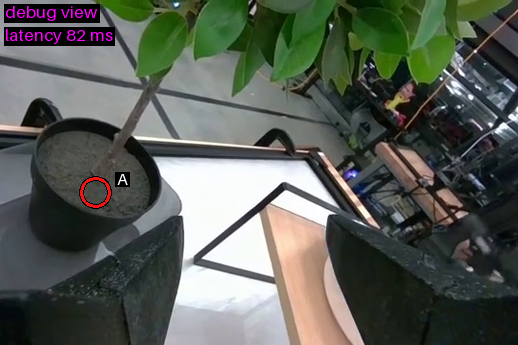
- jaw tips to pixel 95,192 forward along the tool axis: 6.6 inches.
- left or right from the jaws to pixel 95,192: Left.
